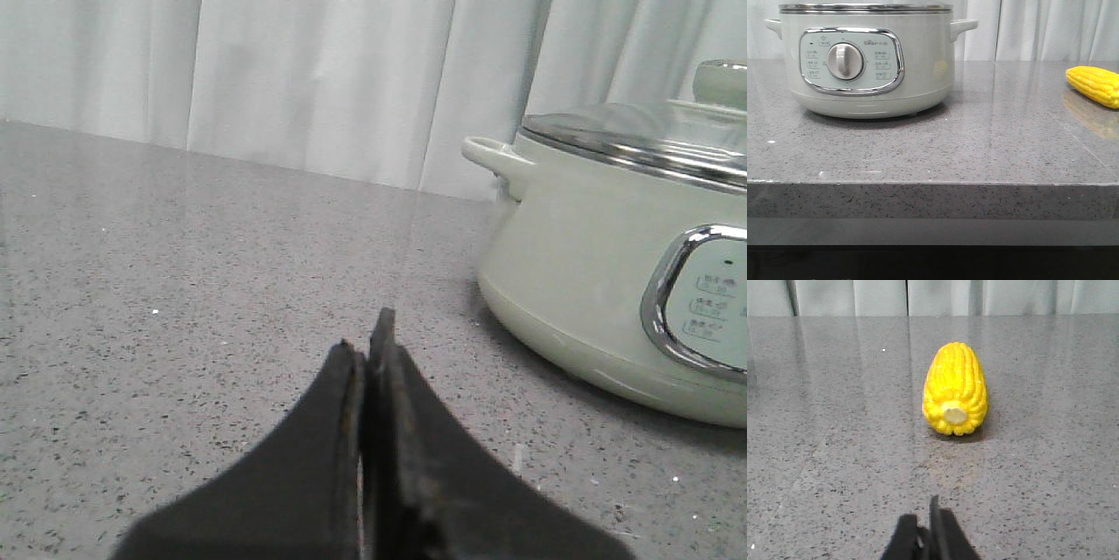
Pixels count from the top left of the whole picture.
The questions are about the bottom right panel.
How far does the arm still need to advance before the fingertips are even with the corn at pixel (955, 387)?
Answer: Approx. 22.4 centimeters.
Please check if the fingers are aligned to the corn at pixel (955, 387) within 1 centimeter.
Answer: No.
